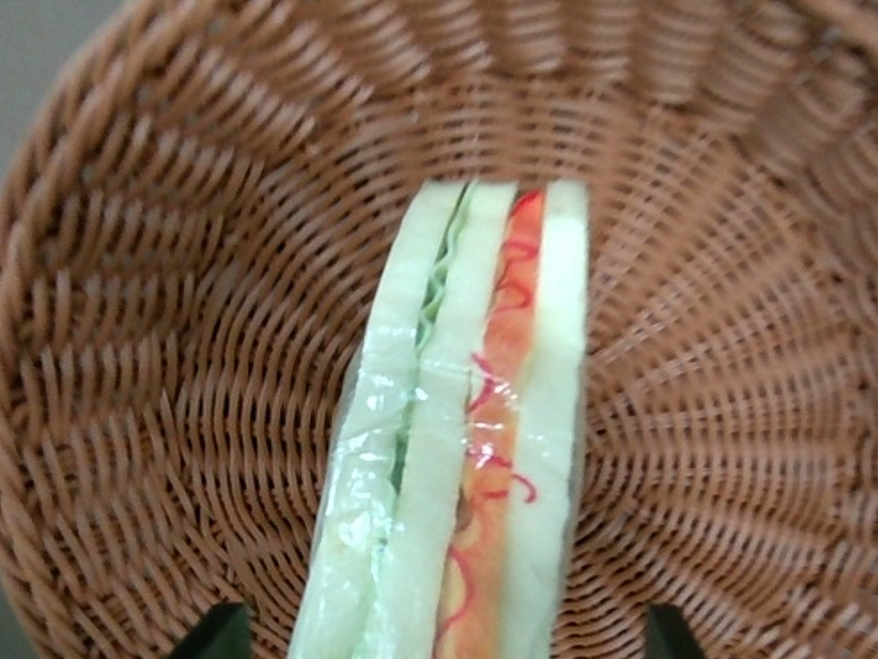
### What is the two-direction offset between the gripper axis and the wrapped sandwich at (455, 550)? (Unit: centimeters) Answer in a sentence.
In the wrist camera view, aligning the jaws with the wrapped sandwich at (455, 550) takes a move of 0 centimeters to the right and 3 centimeters up.

